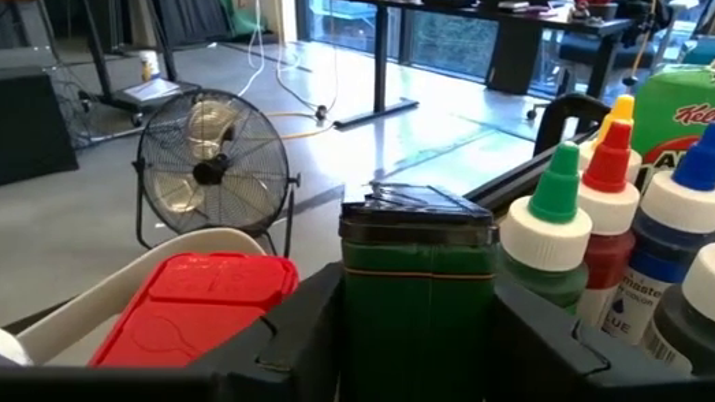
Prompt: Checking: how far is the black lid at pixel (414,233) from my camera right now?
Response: 8.2 centimetres

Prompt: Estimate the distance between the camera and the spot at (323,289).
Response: 8.8 centimetres

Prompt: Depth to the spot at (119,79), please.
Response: 306.9 centimetres

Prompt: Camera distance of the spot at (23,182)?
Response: 211.5 centimetres

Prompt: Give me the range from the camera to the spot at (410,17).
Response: 393.6 centimetres

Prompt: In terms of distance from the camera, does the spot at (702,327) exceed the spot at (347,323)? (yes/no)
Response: Yes

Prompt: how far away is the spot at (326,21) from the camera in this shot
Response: 440.3 centimetres

